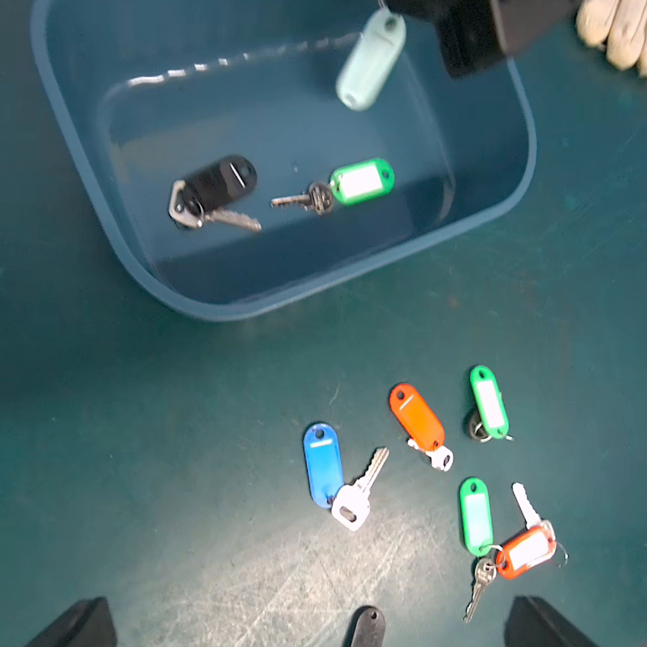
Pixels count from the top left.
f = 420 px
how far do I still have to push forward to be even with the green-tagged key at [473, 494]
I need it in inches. 6.0 inches
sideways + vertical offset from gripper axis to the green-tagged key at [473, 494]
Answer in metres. 0.111 metres right, 0.120 metres down
